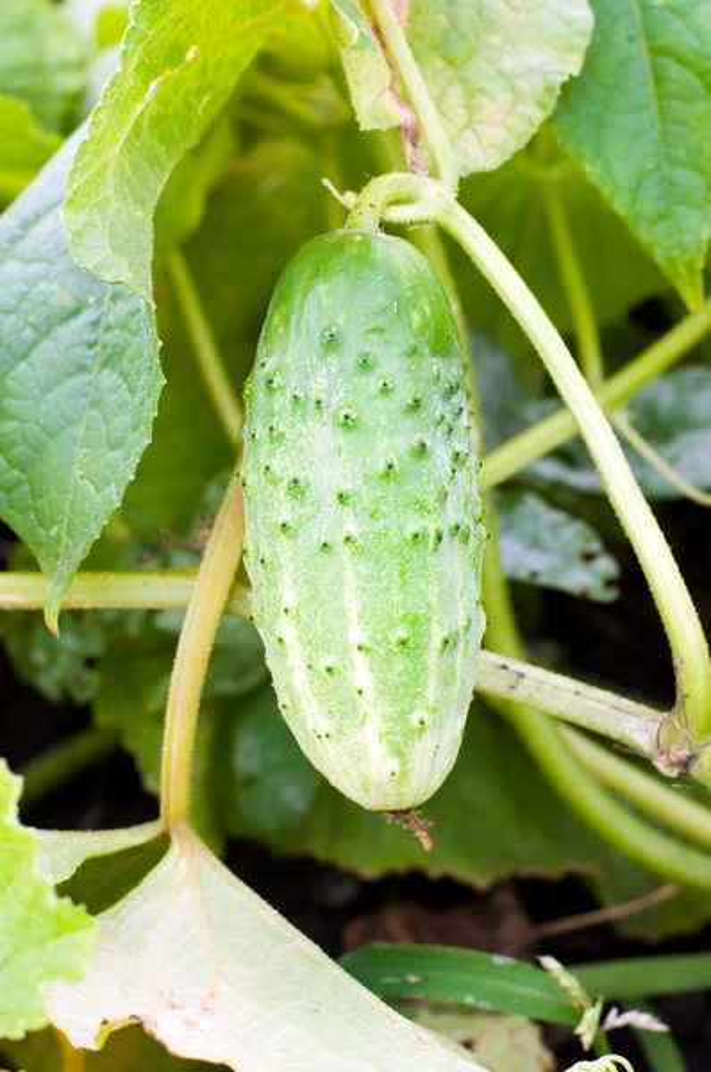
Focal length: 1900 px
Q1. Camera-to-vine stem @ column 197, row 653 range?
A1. 37.9 cm

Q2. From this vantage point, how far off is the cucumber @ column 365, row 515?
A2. 33.6 cm

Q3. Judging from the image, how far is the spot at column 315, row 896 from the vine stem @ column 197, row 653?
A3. 15.6 cm

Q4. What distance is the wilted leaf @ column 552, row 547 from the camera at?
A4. 46.0 cm

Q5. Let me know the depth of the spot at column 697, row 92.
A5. 40.0 cm

